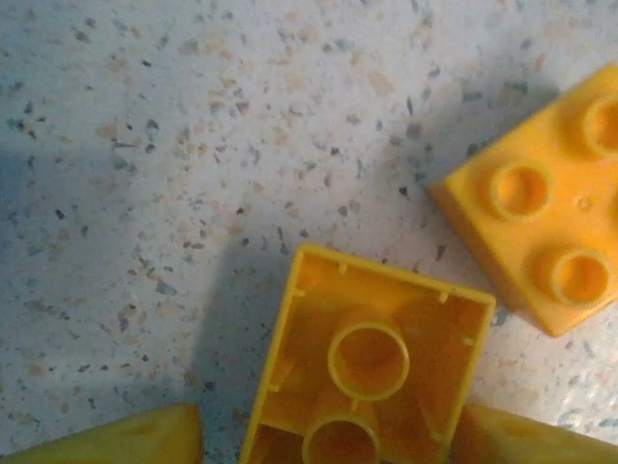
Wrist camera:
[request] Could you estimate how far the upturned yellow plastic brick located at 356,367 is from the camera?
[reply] 83 millimetres.
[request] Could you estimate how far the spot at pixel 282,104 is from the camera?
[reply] 96 millimetres.
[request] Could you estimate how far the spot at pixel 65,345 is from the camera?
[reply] 102 millimetres.
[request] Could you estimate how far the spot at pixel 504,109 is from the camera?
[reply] 92 millimetres.
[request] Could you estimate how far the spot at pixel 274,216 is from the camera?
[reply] 97 millimetres.
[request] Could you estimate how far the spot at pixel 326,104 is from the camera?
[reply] 95 millimetres.
